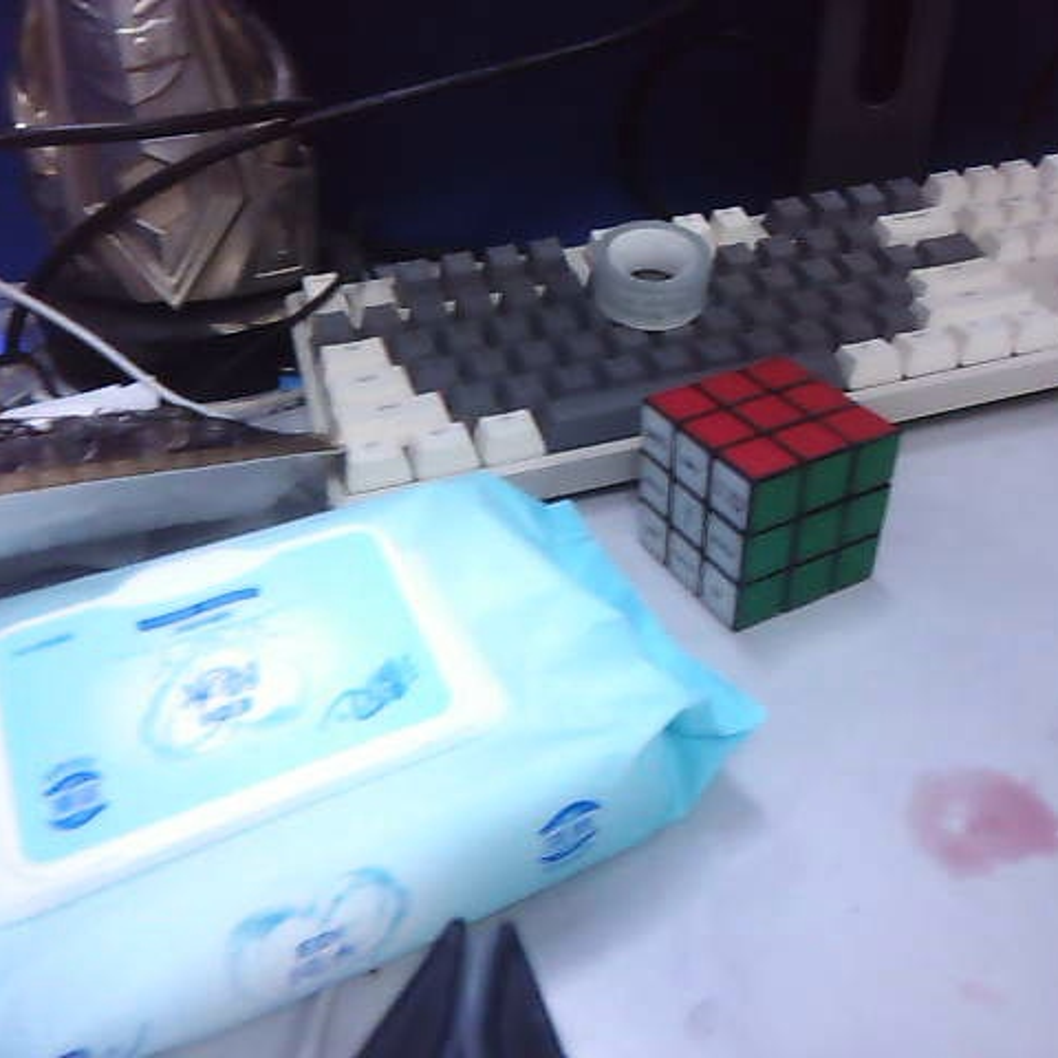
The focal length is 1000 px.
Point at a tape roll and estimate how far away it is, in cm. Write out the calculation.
Location: (651, 274)
Endpoints: (591, 275), (708, 275)
Apparent size = 708 - 591 = 117 px
Physical size ~ 4.6 cm
Distance from the camera = focal length * physical size / apparent size = 1000 * 4.6 / 117 = 39.3 cm
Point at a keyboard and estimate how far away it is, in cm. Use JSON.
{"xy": [984, 285], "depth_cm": 41.7}
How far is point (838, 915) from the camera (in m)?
0.235
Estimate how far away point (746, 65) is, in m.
0.527
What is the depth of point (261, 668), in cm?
22.2
